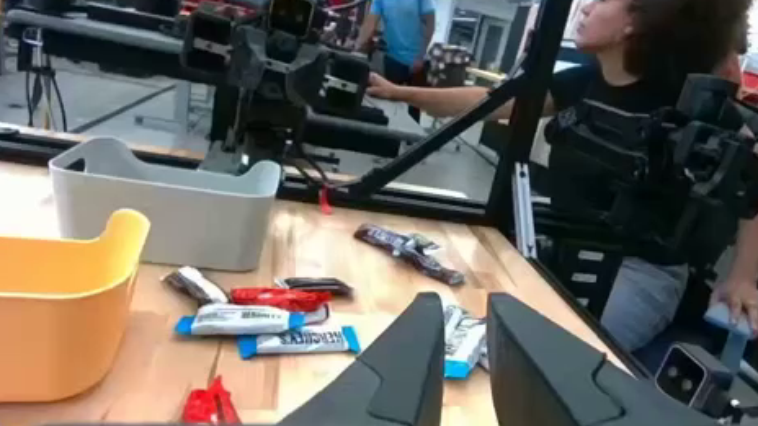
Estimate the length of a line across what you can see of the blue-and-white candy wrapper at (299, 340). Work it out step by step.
Real size ≈ 8.7 cm
Edges: (239, 343), (356, 338)
Size in the image = √((356 − 239)² + (343 − 338)²) = 117 px
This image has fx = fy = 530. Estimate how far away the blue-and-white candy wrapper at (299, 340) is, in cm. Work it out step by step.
Distance from the camera = focal length × real size / size in the image = 530 × 8.7 / 117 = 39.4 cm
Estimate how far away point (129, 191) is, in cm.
45.9
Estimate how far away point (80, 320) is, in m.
0.293
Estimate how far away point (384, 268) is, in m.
0.550
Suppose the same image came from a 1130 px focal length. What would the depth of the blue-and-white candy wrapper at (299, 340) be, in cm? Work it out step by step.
Distance from the camera = focal length × real size / size in the image = 1130 × 8.7 / 117 = 84.0 cm
